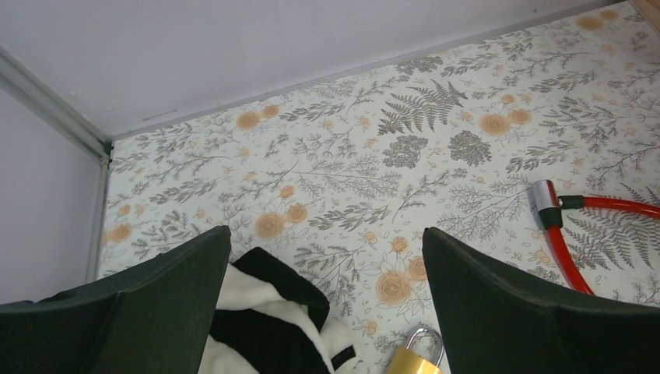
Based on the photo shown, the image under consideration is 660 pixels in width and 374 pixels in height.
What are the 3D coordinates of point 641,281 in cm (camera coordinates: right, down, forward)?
(34.0, 10.0, 36.4)

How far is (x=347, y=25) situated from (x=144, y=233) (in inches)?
17.49

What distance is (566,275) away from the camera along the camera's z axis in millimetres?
373

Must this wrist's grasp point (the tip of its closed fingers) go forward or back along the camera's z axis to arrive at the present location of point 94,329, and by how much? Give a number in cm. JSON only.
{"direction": "back", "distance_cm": 8.4}

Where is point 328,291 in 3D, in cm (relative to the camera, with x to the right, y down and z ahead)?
(-0.3, 12.1, 40.2)

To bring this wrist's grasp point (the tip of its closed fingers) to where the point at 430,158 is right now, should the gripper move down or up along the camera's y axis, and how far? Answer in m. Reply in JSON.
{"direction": "up", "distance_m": 0.064}

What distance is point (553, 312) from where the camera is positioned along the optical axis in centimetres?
6.4

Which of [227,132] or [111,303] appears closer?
[111,303]

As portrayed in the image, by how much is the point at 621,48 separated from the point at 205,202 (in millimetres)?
698

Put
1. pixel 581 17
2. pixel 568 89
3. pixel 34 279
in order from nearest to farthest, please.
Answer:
pixel 34 279
pixel 568 89
pixel 581 17

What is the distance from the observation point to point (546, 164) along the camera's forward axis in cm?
44.9

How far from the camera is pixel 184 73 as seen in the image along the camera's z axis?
1.759ft

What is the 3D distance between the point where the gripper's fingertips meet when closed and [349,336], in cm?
23.0

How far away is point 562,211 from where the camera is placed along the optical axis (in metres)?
0.414

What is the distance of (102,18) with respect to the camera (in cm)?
44.0

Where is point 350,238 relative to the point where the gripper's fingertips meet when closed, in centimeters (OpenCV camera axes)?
(2.7, 4.3, 28.2)

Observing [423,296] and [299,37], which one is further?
[299,37]

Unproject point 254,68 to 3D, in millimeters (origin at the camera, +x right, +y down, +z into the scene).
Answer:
(-131, -205, 562)

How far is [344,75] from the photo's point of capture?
585mm

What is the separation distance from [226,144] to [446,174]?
341mm

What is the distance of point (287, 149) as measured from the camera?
517 mm

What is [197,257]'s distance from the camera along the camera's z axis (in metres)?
0.115

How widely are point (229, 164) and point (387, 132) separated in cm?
24.7

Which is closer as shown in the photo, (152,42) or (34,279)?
(34,279)

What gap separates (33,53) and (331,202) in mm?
457

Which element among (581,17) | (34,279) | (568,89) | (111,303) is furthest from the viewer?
(581,17)

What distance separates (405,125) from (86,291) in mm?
482
